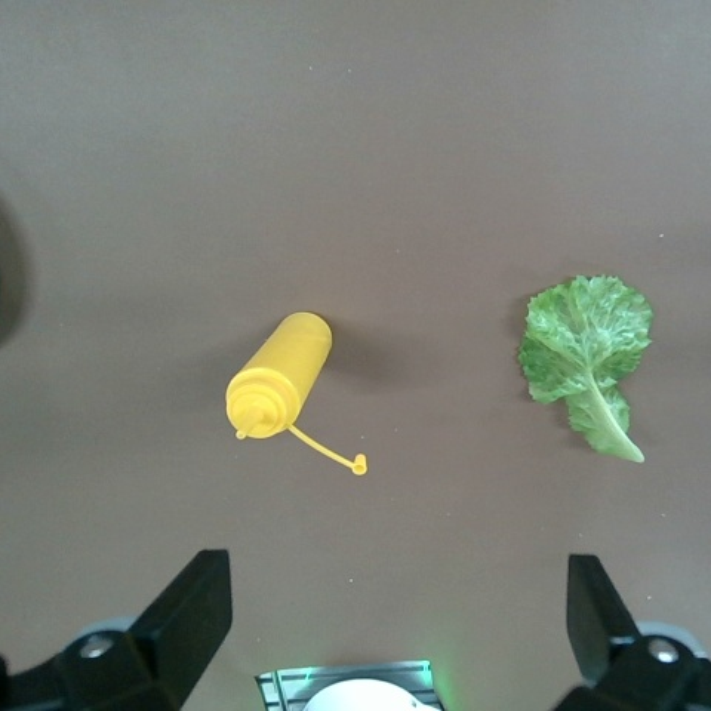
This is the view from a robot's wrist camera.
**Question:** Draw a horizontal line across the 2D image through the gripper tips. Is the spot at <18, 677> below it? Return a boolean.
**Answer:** true

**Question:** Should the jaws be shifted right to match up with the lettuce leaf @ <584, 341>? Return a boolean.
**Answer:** true

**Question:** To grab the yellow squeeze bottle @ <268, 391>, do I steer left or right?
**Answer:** left

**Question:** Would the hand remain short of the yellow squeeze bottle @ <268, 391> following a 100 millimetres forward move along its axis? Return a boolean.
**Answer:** true

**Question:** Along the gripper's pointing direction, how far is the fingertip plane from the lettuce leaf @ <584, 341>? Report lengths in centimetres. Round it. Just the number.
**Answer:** 33

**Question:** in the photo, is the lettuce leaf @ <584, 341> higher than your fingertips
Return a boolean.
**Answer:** true

